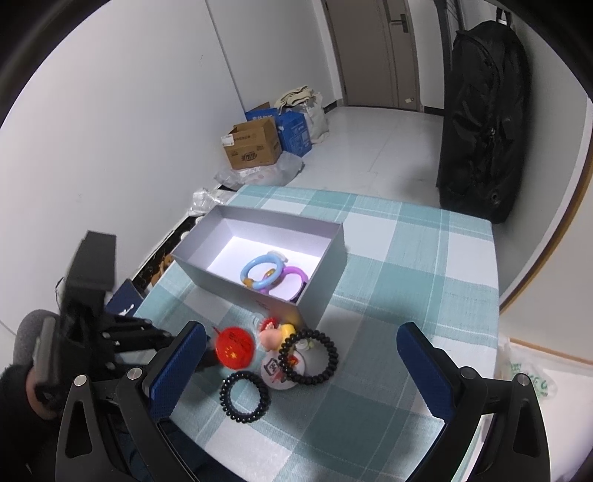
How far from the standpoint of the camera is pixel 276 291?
0.829 ft

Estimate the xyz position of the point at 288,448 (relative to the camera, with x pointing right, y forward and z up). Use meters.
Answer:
(-0.012, 0.142, -0.161)

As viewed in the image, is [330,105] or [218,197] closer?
[218,197]

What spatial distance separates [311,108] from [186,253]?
1.42m

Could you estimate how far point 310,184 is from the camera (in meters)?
1.15

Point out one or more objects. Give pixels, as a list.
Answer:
- black bracelets (308,357)

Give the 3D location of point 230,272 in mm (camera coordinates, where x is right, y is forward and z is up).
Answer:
(-95, 290, -20)

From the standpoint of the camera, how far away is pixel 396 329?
19.6 centimetres

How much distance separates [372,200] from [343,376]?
0.25m

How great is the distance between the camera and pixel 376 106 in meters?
1.96

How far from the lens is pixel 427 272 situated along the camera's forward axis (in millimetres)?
226

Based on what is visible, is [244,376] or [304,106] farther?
[304,106]

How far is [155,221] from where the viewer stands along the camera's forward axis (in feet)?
3.10

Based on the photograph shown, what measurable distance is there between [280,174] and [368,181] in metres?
0.45

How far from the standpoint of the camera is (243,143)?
1.04m

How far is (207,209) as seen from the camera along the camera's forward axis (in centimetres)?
107.7

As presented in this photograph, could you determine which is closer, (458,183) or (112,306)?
(458,183)

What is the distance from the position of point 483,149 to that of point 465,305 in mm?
277
